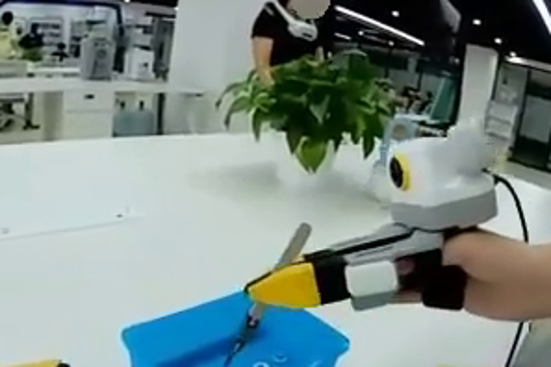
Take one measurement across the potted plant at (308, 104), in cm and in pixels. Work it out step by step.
Physical size ≈ 24.4 cm
Edges: (296, 62), (326, 165)
Size in the image = √((326 − 296)² + (165 − 62)²) = 107 px
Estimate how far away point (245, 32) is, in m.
3.19
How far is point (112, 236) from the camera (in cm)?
56.8
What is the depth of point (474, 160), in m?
0.23
